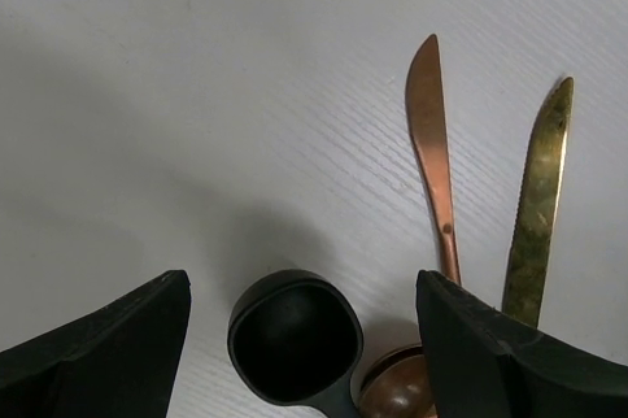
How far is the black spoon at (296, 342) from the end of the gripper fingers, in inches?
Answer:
1.7 in
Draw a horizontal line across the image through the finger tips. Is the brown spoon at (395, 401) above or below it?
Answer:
below
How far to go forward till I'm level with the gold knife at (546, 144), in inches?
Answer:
2.9 in
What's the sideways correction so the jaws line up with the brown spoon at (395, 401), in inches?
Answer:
1.4 in right
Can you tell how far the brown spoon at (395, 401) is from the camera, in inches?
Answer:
7.6 in
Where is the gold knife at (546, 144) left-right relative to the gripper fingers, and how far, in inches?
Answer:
3.9 in right
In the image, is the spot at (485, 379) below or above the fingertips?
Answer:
below
